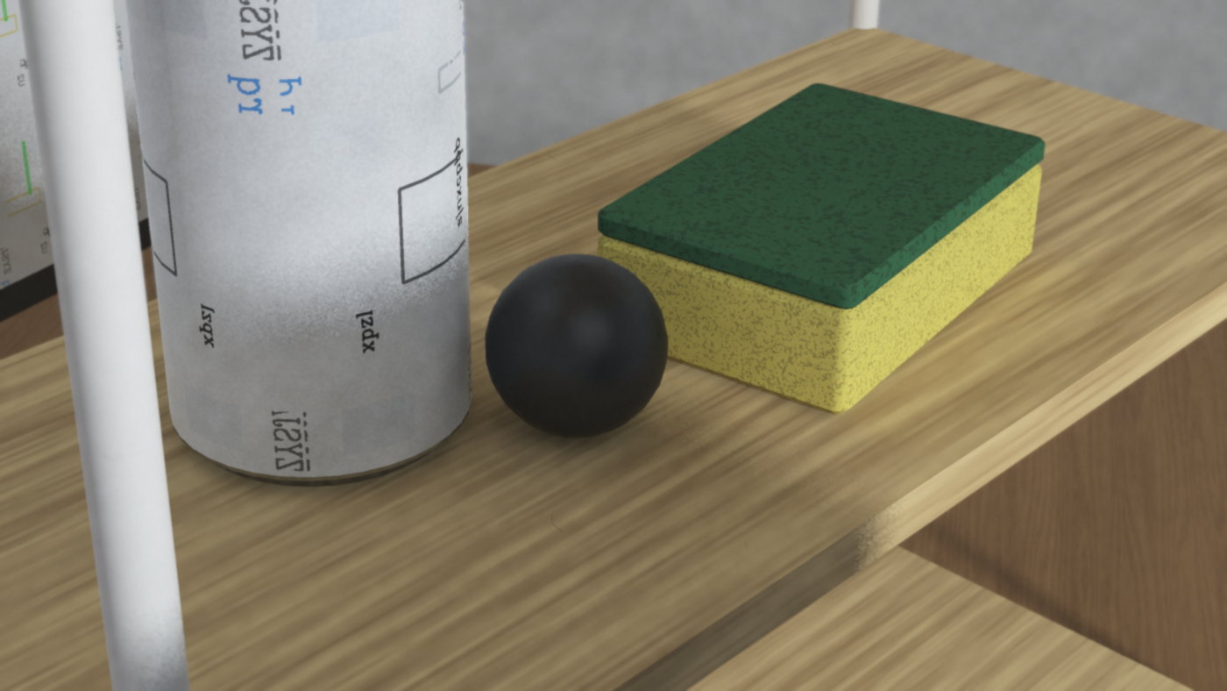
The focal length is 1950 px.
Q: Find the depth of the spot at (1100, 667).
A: roughly 68.0 cm
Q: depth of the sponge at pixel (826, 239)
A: roughly 44.1 cm
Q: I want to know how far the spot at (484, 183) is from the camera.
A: roughly 54.7 cm
